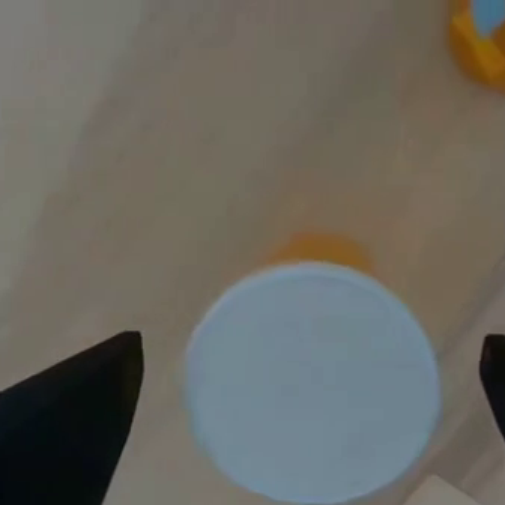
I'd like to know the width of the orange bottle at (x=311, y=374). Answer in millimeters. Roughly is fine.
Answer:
42 mm
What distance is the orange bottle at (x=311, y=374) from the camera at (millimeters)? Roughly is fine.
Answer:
80 mm
